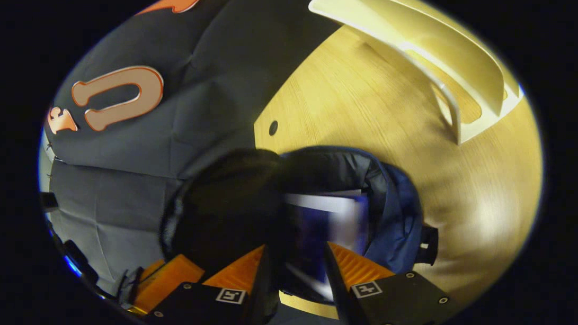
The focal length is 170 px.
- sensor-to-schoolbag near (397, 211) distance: 6.7 in.
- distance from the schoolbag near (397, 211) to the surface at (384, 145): 4.6 in.
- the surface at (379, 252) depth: 6.5 in.
